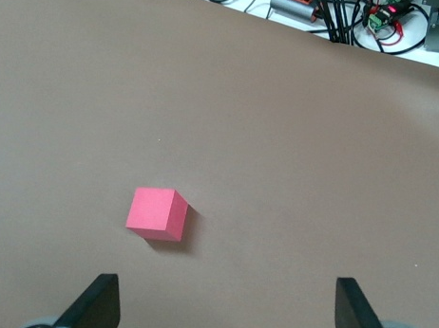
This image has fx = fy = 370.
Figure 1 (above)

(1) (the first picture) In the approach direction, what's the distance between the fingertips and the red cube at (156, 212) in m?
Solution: 0.330 metres
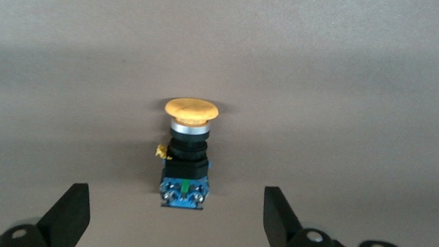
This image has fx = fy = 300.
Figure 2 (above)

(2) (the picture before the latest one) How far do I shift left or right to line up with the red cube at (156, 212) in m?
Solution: 0.118 metres to the left
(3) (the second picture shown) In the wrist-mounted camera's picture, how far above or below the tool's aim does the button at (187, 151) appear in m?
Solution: 0.014 metres up
